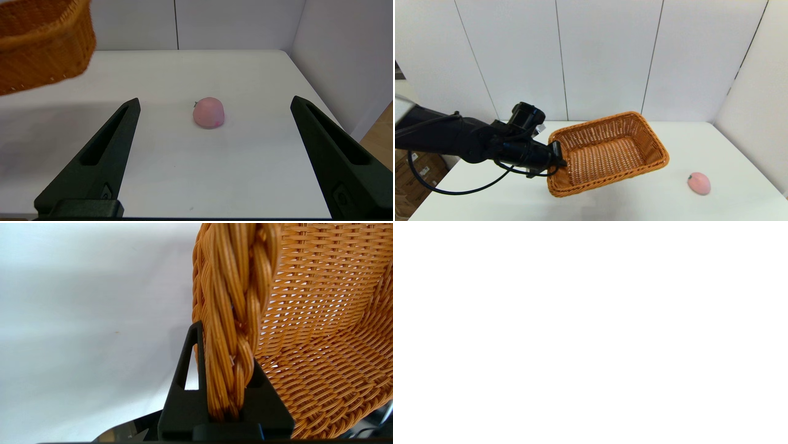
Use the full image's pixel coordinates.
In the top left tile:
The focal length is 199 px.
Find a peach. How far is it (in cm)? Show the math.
Position in the image: (208, 112)
Edges: (193, 115), (223, 110)
Apparent size = √((223 - 193)² + (115 - 110)²) = 30 px
True size ≈ 6.3 cm
Depth = focal length × true size / apparent size = 199 × 6.3 / 30 = 41.8 cm
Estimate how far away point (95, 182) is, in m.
0.069
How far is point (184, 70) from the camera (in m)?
0.610
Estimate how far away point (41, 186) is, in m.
0.310
